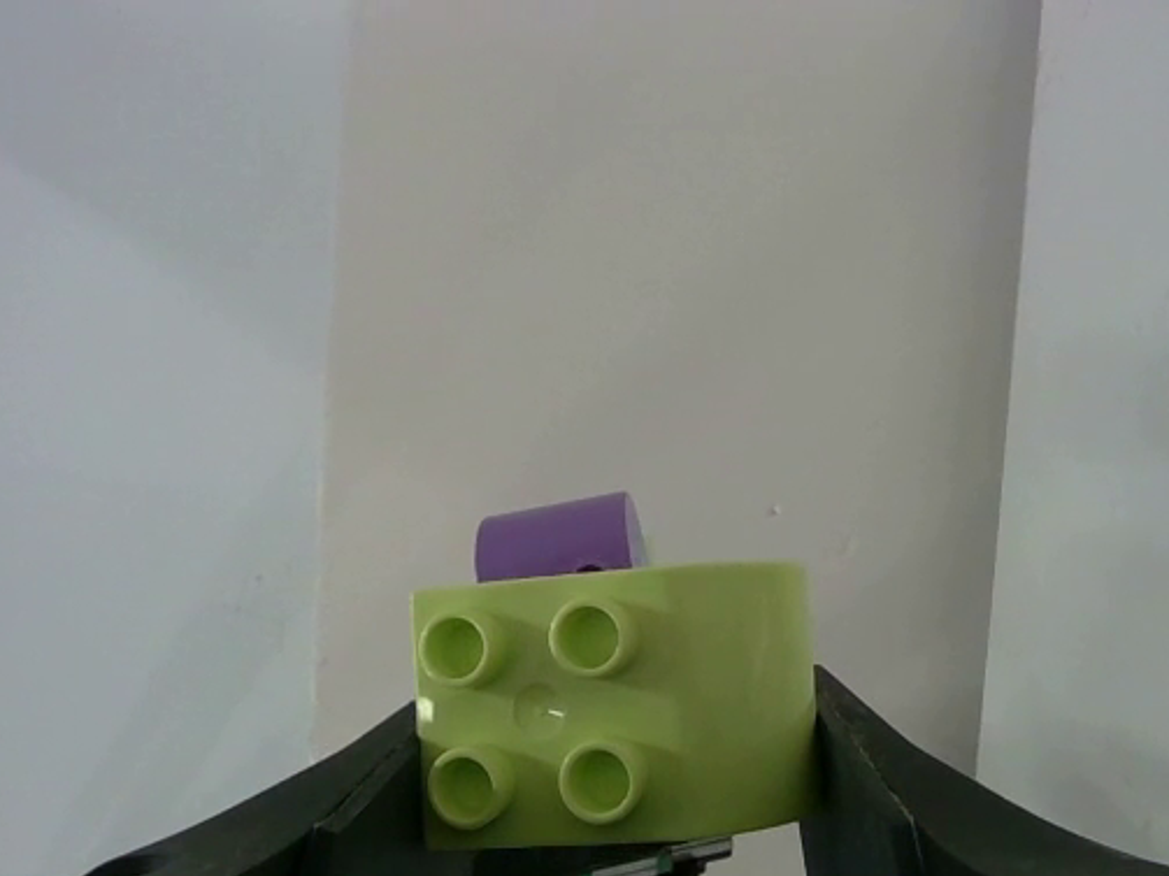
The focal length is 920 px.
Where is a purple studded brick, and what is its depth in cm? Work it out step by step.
Position in the image: (579, 535)
Opposite edges: (477, 544), (637, 529)
Span in the image = sqrt((637 - 477)^2 + (544 - 529)^2) = 161 px
Actual span ≈ 3.8 cm
Depth = focal length * actual span / span in the image = 920 * 3.8 / 161 = 21.7 cm
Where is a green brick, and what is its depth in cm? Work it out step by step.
Position in the image: (619, 707)
Opposite edges: (419, 716), (812, 696)
Span in the image = sqrt((812 - 419)^2 + (716 - 696)^2) = 394 px
Actual span ≈ 4.8 cm
Depth = focal length * actual span / span in the image = 920 * 4.8 / 394 = 11.2 cm
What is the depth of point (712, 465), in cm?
76.0
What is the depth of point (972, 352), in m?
0.74
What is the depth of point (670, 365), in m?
0.75
